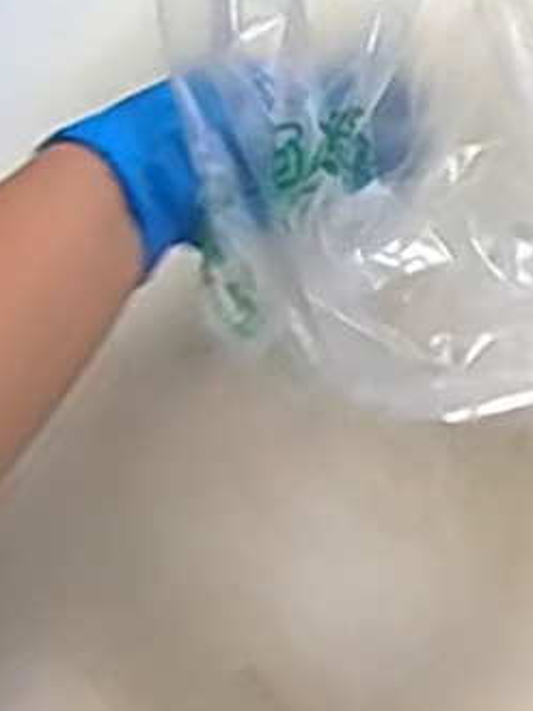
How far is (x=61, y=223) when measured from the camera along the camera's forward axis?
0.487 m

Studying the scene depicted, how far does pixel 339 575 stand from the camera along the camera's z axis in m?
0.625

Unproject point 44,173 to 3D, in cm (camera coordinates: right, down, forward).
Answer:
(-8.0, -6.5, 50.8)

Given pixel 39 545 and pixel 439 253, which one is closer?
pixel 439 253

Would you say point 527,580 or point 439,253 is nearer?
point 439,253

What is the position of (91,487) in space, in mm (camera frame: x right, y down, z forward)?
(-79, 59, 656)

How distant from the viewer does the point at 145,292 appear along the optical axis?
2.270 feet

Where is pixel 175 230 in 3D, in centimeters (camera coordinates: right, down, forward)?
(-3.5, -4.9, 54.7)

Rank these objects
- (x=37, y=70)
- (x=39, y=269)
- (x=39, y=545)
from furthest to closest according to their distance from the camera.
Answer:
(x=37, y=70) → (x=39, y=545) → (x=39, y=269)

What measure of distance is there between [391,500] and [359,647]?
6.5cm

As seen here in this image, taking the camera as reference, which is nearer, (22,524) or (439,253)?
(439,253)

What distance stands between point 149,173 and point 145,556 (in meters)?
0.190

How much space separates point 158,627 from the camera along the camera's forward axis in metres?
0.622

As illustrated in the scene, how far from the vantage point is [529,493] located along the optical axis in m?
0.624

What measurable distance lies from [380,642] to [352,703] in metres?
0.027

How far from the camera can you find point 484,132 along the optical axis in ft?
1.898

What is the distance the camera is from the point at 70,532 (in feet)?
2.123

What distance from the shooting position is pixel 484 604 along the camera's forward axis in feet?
1.990

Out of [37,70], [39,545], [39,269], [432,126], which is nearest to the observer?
[39,269]

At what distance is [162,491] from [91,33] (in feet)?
0.918

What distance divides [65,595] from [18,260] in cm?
21.1

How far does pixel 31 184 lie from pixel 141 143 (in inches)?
2.01

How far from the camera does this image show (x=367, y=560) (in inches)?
24.60
